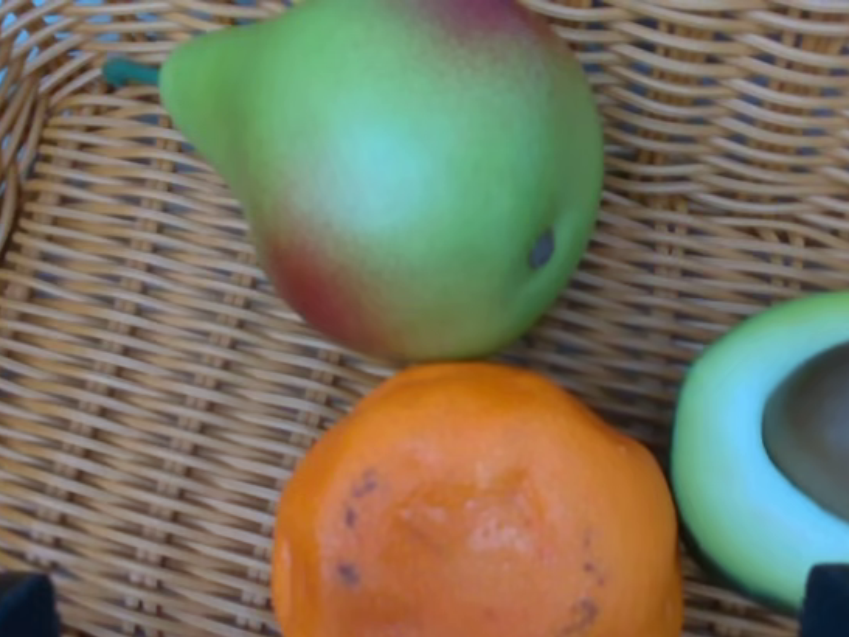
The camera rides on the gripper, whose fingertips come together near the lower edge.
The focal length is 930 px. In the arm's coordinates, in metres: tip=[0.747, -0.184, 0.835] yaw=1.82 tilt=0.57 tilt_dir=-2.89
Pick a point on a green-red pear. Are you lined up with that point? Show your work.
Green-red pear: at (398, 173)
Going straight down, the gripper lands at: (433, 607)
Gap right in the image: about -0.006 m
Gap up in the image: about 0.066 m
Image right, in the arm's axes = (cos(yaw), sin(yaw)) = (cos(1.82), sin(1.82)) = (-0.247, 0.969)
Image up, in the arm's axes = (-sin(yaw), cos(yaw)) = (-0.969, -0.247)
Move = gap right * image right + gap up * image up = -0.006 * (-0.247, 0.969) + 0.066 * (-0.969, -0.247) = (-0.062, -0.022) m
Goal = tip + move = (0.747, -0.184) + (-0.062, -0.022) = (0.685, -0.206) m
Distance to move = sqrt((-0.062)^2 + (-0.022)^2) = 0.066 m
Lined up (within 0.02 m)? 0.066 >= 0.02, so no
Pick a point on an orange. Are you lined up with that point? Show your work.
Orange: at (478, 550)
Going straight down, the gripper lands at: (433, 607)
Gap right in the image: about 0.007 m
Gap up in the image: about 0.008 m
Image right, in the arm's axes = (cos(yaw), sin(yaw)) = (cos(1.82), sin(1.82)) = (-0.247, 0.969)
Image up, in the arm's axes = (-sin(yaw), cos(yaw)) = (-0.969, -0.247)
Move = gap right * image right + gap up * image up = 0.007 * (-0.247, 0.969) + 0.008 * (-0.969, -0.247) = (-0.009, 0.005) m
Goal = tip + move = (0.747, -0.184) + (-0.009, 0.005) = (0.738, -0.179) m
Distance to move = sqrt((-0.009)^2 + 0.005^2) = 0.010 m
Lined up (within 0.02 m)? 0.010 < 0.02, so yes
